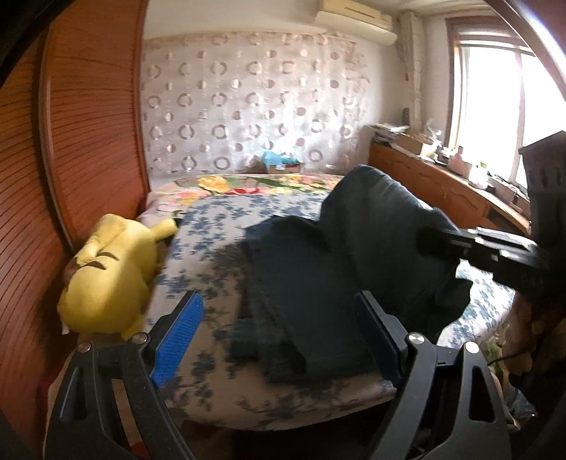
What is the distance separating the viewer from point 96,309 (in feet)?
1.001

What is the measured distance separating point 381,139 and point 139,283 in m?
2.375

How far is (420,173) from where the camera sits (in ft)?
4.884

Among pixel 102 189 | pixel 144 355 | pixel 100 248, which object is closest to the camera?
pixel 144 355

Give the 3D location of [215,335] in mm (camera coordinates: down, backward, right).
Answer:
(108, -216, -68)

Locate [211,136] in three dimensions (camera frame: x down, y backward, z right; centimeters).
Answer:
(-94.6, -184.2, -62.5)

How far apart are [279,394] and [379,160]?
2324 millimetres

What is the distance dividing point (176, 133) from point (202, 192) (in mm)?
1120

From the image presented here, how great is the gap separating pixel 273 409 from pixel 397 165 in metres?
2.124

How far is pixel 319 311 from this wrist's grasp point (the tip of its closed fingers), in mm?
110

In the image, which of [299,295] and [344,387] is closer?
[344,387]

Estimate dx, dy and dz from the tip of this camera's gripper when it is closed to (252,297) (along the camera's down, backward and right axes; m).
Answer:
(0.037, -0.124, -0.030)

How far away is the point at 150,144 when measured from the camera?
174.7 cm

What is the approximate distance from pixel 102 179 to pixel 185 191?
477 millimetres

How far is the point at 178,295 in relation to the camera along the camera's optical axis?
10.21 inches

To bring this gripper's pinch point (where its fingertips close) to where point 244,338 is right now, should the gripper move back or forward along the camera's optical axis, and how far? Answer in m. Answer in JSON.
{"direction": "forward", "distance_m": 0.065}

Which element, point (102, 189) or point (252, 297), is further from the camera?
point (102, 189)

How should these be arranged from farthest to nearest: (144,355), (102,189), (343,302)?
(102,189) → (343,302) → (144,355)

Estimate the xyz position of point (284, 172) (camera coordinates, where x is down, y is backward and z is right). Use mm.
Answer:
(-573, -1905, 60)

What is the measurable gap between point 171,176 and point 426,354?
7.604 feet

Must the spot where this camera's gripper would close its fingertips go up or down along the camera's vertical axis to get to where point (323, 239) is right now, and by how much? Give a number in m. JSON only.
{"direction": "up", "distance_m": 0.032}

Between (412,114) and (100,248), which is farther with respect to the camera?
(412,114)

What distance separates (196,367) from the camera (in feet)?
0.593

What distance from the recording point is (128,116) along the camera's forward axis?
780mm

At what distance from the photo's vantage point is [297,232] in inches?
12.82

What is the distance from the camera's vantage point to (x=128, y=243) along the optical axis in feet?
1.539

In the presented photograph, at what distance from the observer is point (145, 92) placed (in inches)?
57.01
